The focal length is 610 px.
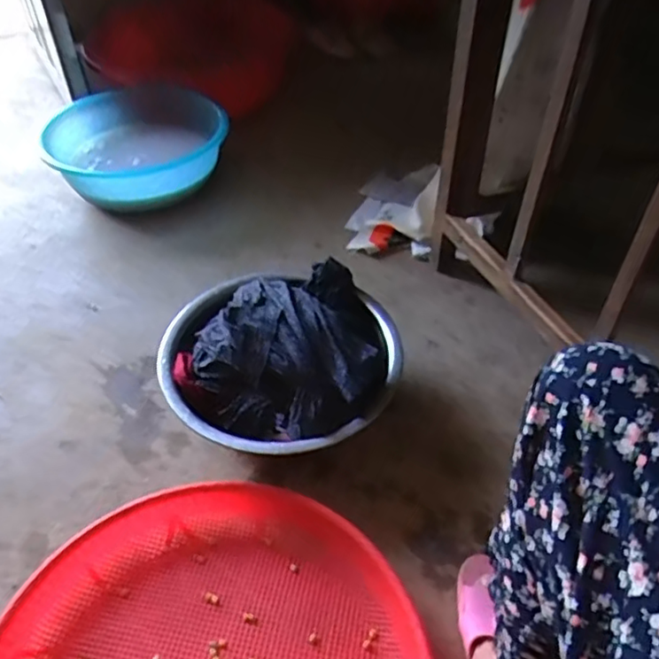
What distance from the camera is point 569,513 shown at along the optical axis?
42.3cm

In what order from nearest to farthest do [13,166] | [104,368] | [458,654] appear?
[458,654]
[104,368]
[13,166]

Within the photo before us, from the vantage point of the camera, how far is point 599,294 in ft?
3.809

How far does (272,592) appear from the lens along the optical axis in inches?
28.42

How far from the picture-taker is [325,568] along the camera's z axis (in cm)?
73.9

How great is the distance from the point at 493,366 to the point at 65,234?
89.5 cm

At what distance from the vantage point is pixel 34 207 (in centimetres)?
134.0

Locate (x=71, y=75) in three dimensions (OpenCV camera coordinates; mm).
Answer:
(-646, -635, 1529)

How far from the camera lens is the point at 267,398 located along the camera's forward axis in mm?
801

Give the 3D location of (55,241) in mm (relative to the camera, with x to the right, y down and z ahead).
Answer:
(-562, -181, 1253)

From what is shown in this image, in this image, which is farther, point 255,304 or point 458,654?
point 255,304

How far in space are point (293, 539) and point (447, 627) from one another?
0.205 m

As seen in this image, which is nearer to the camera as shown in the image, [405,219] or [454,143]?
[454,143]

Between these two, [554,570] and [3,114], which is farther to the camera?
[3,114]

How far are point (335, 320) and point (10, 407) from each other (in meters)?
0.519

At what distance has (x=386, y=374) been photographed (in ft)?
2.692

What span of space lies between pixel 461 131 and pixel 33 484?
2.860ft

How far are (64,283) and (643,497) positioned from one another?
3.423 feet

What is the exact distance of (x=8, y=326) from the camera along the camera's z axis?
1.063 meters

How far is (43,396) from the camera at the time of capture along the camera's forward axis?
0.942 metres

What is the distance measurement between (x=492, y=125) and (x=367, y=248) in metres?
0.340

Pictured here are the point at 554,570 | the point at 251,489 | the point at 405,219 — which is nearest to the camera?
the point at 554,570

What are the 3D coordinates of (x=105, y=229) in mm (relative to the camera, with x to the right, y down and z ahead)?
(-468, -208, 1279)
